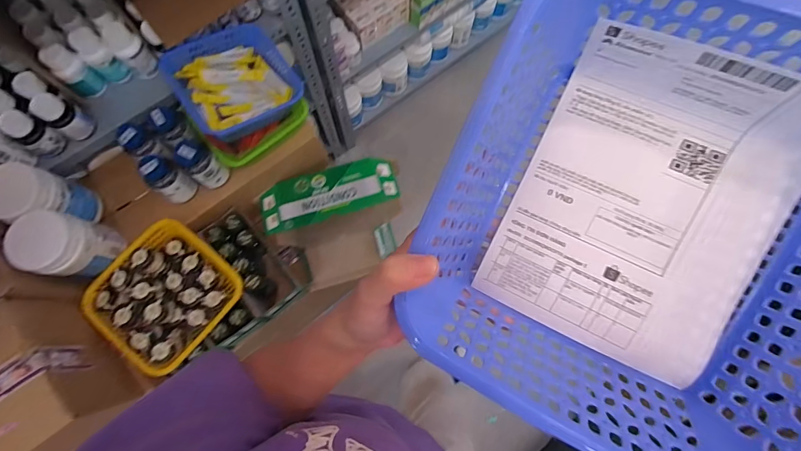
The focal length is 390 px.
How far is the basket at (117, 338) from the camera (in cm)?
72.7
